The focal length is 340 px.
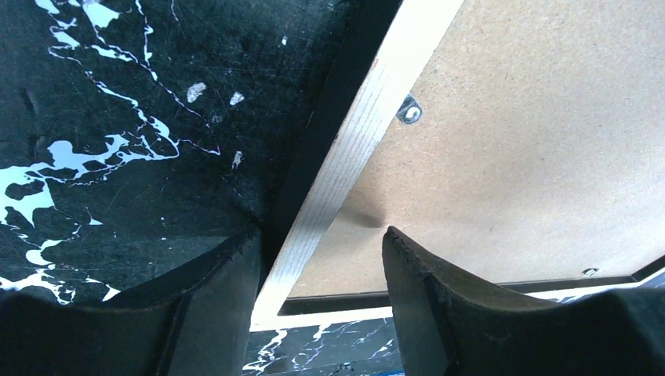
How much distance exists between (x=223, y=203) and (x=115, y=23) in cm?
6.9

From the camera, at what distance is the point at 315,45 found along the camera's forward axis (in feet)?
0.320

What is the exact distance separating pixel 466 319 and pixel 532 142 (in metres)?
0.111

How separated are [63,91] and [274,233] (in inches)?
3.21

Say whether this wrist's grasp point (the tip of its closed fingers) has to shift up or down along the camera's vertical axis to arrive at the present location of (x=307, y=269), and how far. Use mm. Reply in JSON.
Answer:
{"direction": "down", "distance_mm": 20}

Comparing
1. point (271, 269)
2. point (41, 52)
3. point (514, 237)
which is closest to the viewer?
point (41, 52)

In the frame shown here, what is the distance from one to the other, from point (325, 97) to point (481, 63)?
5.0cm

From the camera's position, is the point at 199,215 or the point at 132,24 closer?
the point at 132,24

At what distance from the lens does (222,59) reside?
9.3 centimetres

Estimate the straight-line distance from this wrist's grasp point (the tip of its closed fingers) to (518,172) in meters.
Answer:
0.095

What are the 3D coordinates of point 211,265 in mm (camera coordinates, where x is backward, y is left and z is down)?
(-95, 32, 21)

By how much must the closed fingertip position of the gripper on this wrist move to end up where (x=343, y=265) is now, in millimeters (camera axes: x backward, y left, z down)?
(-22, -11, 20)

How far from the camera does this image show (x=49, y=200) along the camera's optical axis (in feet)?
0.359

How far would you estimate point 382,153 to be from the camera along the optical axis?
0.122 metres

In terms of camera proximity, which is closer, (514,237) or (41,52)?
(41,52)

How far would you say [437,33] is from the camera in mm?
83

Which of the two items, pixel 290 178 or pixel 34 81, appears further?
pixel 290 178

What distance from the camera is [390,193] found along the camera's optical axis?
0.140 m

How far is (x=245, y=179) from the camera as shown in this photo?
12.7 centimetres

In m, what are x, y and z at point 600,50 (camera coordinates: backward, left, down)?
(-0.115, -0.094, -0.048)

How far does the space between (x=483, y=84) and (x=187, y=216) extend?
117mm

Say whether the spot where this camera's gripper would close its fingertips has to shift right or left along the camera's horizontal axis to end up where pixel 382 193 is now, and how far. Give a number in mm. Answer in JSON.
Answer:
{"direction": "right", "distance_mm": 25}

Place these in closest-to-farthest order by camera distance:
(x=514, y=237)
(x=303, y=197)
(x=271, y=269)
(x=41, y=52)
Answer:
(x=41, y=52), (x=303, y=197), (x=271, y=269), (x=514, y=237)

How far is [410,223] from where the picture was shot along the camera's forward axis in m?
0.160

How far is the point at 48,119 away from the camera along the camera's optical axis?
9.1cm

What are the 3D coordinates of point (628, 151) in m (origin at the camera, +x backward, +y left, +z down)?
(-0.169, -0.153, -0.020)

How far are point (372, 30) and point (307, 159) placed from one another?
45 mm
